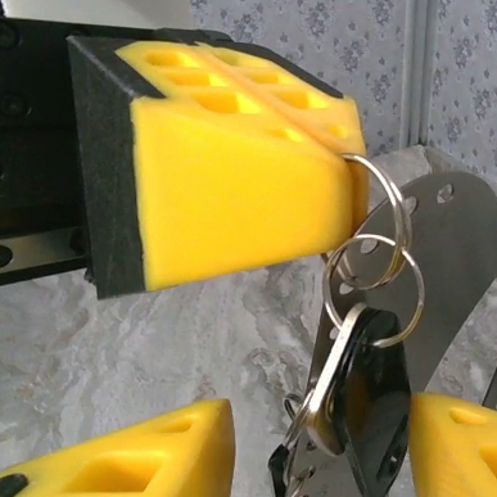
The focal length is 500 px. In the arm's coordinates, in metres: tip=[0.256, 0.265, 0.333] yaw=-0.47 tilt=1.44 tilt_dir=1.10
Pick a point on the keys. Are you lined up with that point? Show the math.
Keys: at (369, 418)
Where the gripper would land, going straight down: (322, 420)
Error right in the image ~ 0.009 m
Error up in the image ~ 0.002 m
Image right, in the arm's axes = (cos(yaw), sin(yaw)) = (cos(-0.47), sin(-0.47)) = (0.892, -0.453)
Image up, in the arm's axes = (-sin(yaw), cos(yaw)) = (0.453, 0.892)
Move = error right * image right + error up * image up = 0.009 * (0.892, -0.453) + 0.002 * (0.453, 0.892) = (0.009, -0.002) m
New position = tip + move = (0.256, 0.265) + (0.009, -0.002) = (0.265, 0.263) m
Length of the move = sqrt(0.009**2 + (-0.002)**2) = 0.009 m
Lined up (within 0.02 m)? 0.009 < 0.02, so yes
